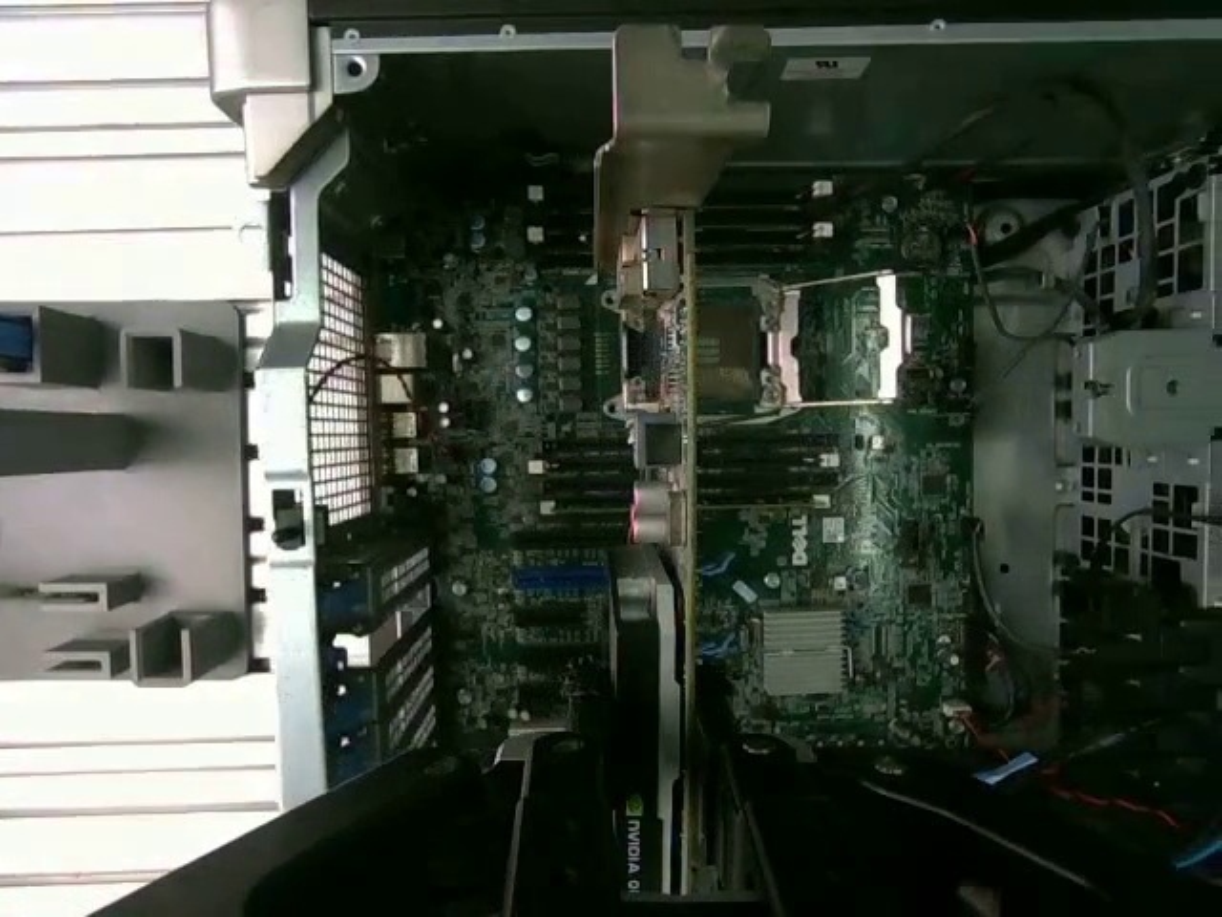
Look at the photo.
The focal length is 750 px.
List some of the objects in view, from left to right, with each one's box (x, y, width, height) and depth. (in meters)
gray plastic panel: [0, 302, 248, 376], 0.409 m
green motherboard: [378, 183, 594, 564], 0.392 m
silver heat sink: [764, 609, 82, 88], 0.394 m

